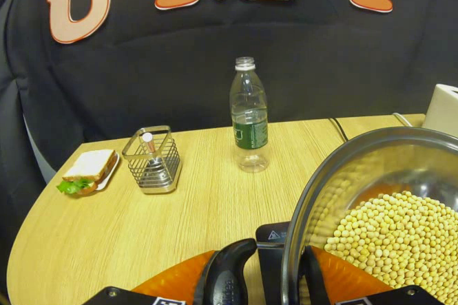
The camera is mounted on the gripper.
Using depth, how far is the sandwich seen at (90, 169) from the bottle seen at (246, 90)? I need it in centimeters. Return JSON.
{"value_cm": 38.0}
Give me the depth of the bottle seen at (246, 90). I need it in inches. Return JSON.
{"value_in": 13.5}
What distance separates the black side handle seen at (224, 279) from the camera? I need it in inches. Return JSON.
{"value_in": 3.8}
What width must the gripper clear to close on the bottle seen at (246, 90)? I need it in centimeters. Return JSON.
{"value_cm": 5.9}
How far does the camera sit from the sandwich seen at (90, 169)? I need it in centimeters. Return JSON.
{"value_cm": 37.1}
